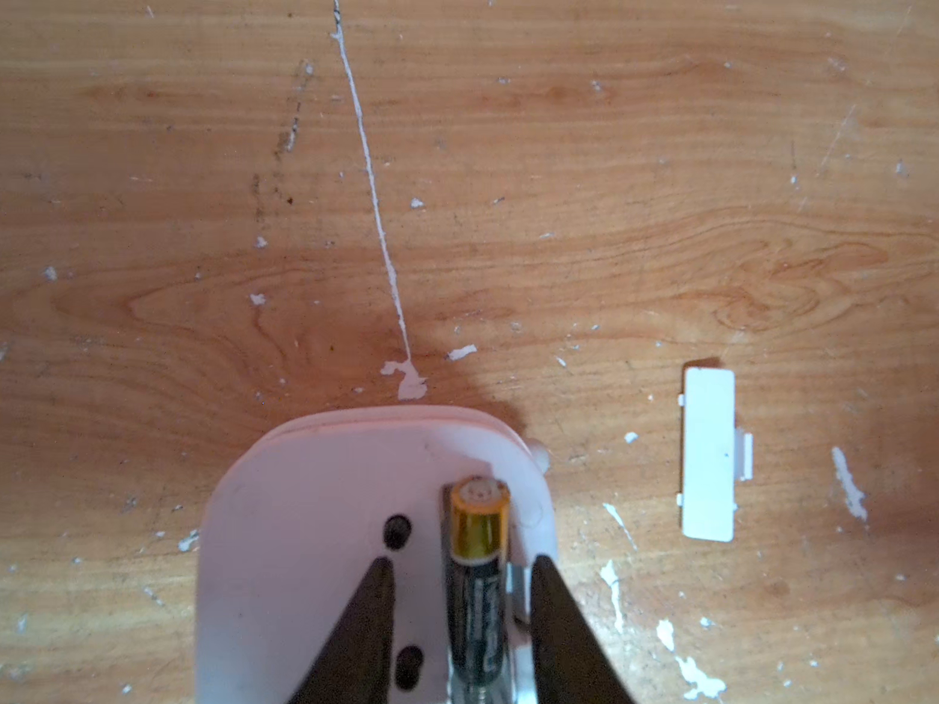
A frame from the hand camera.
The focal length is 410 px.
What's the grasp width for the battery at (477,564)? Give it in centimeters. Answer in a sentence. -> The physical width of the battery at (477,564) comes out to 1.2 cm.
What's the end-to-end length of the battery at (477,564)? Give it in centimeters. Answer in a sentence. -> Measured end to end, the battery at (477,564) is approximately 4.5 cm.
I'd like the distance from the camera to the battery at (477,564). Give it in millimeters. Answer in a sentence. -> The range from the camera to the battery at (477,564) is 87 mm.
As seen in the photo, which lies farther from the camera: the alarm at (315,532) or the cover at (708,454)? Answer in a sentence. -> In this photo, of the alarm at (315,532) and the cover at (708,454), the more distant one is the cover.
